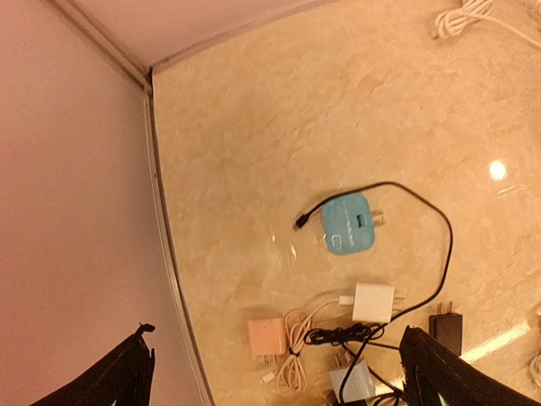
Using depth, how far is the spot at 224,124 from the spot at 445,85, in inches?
They're about 12.9 in apart.
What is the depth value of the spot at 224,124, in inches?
That's 16.6 in.
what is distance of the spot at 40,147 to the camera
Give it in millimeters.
It's roughly 253 mm from the lens.
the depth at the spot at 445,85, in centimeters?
Around 35.4 cm.
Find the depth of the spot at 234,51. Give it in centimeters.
It's roughly 45.7 cm from the lens.
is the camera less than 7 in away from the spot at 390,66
no
